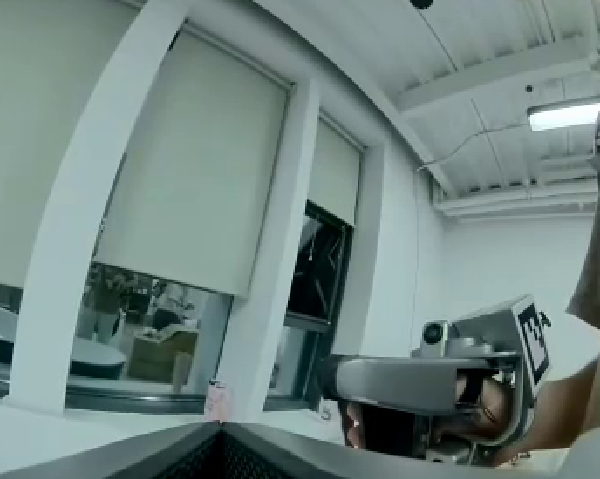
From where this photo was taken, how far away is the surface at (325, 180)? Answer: 1.868 m
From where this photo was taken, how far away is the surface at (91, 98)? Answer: 0.766 m
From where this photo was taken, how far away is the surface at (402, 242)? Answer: 2.191 m
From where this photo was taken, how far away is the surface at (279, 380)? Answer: 1.734 m
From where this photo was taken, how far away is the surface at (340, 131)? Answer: 2.052 m
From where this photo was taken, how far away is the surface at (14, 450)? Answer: 0.336 m
